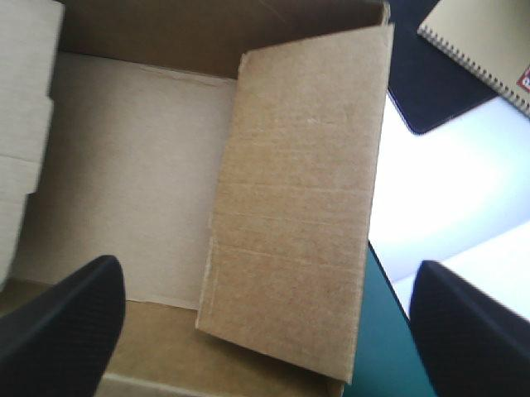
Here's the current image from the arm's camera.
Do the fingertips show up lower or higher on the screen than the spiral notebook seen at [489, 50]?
lower
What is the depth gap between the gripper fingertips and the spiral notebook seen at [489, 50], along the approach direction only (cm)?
roughly 35 cm
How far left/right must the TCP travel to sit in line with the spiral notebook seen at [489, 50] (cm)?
right by 23 cm
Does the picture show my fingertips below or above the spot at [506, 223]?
below
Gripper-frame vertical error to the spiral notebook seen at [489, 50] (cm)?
up by 5 cm
